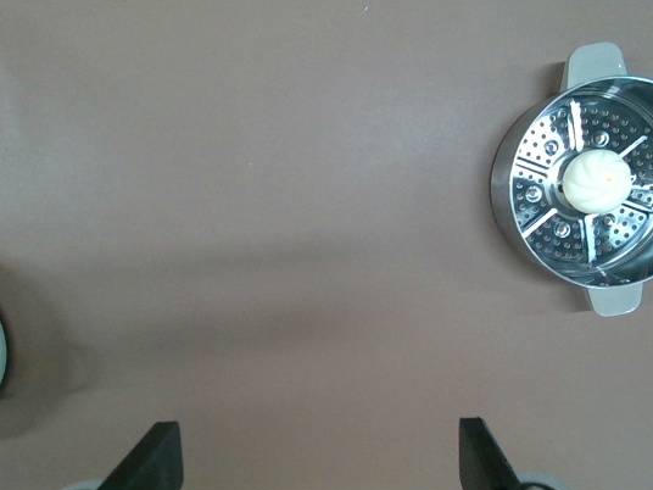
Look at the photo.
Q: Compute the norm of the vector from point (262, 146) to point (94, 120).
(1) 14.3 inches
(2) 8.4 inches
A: (2) 8.4 inches
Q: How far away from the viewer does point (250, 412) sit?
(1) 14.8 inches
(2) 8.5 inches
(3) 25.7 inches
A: (3) 25.7 inches
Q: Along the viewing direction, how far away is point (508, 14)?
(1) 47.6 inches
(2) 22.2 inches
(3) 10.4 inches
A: (2) 22.2 inches
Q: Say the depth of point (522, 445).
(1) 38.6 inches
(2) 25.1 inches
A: (2) 25.1 inches
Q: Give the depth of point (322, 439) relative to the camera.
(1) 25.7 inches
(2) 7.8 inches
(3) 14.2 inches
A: (1) 25.7 inches
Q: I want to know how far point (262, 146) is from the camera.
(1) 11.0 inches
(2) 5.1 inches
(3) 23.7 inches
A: (3) 23.7 inches
